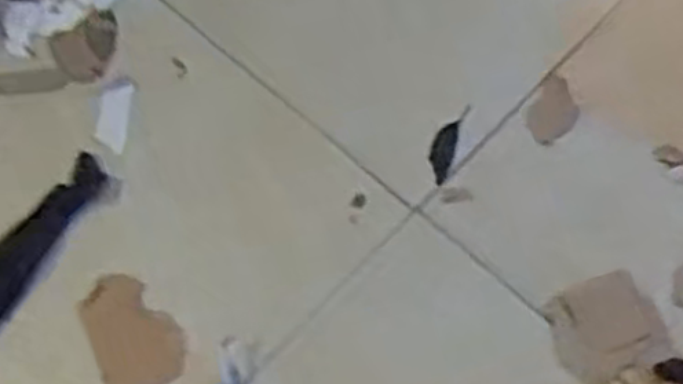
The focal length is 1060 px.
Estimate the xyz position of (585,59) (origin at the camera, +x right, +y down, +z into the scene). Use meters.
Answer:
(0.297, -0.160, 1.264)

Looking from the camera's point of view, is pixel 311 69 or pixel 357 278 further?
pixel 311 69

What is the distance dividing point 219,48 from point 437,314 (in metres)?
0.458

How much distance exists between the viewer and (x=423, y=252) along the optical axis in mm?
1193

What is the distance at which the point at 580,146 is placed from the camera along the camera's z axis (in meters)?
1.225

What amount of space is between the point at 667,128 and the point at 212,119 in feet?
1.812

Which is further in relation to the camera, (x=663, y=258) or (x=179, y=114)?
(x=179, y=114)

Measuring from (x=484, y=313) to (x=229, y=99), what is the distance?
426 mm

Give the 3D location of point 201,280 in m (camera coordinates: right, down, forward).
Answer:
(-0.158, 0.101, 1.234)

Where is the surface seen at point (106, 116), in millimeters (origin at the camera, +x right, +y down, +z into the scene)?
(-281, -91, 1314)

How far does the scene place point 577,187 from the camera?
1.205 metres

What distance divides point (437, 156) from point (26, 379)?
20.95 inches

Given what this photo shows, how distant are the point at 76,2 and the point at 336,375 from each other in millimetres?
611

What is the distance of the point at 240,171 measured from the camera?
128.5 cm

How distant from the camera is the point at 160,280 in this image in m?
1.245

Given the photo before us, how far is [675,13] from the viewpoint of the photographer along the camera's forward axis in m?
1.267

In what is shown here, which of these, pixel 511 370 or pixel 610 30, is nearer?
pixel 511 370

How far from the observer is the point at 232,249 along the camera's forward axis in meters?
1.250

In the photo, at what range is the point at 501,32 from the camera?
1316mm

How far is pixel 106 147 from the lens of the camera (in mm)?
1310

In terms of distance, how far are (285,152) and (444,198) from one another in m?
0.202
